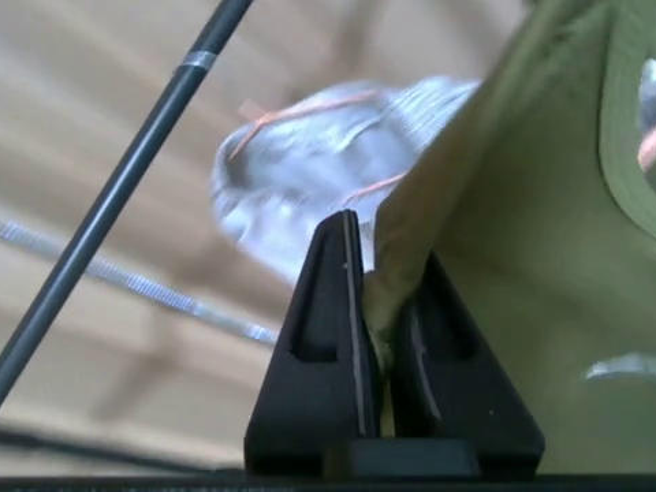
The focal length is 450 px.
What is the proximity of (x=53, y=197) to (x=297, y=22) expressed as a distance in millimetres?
434

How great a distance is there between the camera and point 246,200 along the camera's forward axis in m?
0.523

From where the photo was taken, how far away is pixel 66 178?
0.616m

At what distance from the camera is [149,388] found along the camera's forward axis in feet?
2.486

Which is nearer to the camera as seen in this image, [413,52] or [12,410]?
[12,410]

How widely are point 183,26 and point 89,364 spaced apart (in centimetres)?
52.5

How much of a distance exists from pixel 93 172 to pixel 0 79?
151 millimetres

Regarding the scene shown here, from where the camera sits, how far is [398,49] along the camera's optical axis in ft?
2.571

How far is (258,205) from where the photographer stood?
53.2cm

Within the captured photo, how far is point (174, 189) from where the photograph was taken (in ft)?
2.238

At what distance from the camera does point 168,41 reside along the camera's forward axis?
24.08 inches

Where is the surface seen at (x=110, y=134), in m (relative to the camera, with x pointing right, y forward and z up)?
(-0.303, 0.622, 0.155)

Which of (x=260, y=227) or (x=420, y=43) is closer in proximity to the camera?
(x=260, y=227)

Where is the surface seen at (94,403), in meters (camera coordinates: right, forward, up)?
(-0.361, 0.690, -0.245)

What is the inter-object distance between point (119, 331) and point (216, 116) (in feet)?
1.230

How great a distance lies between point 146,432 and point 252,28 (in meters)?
0.664

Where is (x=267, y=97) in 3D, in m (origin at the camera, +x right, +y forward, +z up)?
(-0.095, 0.701, 0.233)

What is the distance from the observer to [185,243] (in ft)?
2.349

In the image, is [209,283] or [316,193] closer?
[316,193]

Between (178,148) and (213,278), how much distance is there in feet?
0.722

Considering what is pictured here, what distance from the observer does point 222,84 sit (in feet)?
2.169
